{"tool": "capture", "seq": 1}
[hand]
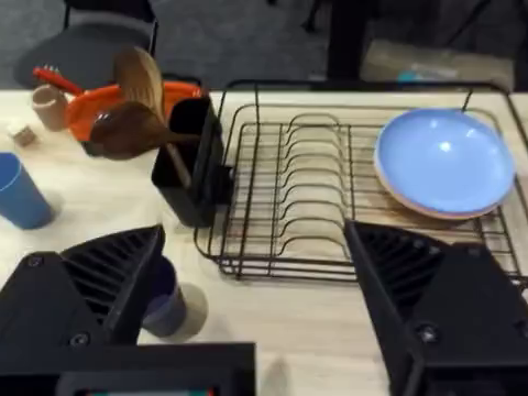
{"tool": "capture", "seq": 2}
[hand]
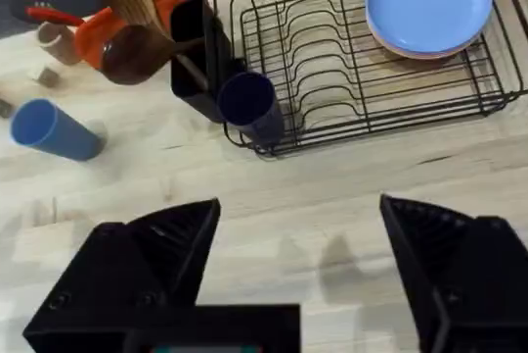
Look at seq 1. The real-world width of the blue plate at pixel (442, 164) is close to 179mm.
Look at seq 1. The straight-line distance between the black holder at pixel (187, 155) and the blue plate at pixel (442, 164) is 356mm.
